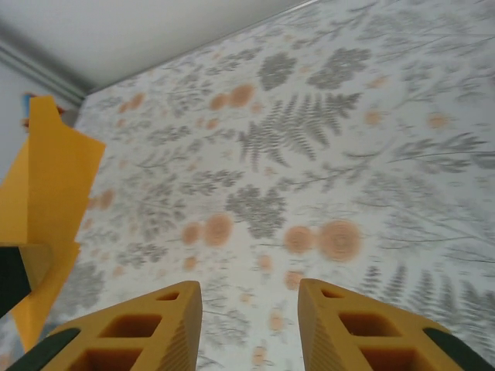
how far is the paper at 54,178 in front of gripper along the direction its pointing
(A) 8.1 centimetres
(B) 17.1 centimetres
(B) 17.1 centimetres
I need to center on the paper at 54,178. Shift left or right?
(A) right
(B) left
(B) left
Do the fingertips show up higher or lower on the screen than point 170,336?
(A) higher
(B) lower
(A) higher
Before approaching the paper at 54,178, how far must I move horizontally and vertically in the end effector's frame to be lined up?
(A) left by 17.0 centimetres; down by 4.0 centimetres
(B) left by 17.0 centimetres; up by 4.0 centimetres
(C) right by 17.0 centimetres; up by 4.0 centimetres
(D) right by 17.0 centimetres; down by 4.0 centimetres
(A) left by 17.0 centimetres; down by 4.0 centimetres
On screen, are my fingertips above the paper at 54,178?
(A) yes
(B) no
(B) no
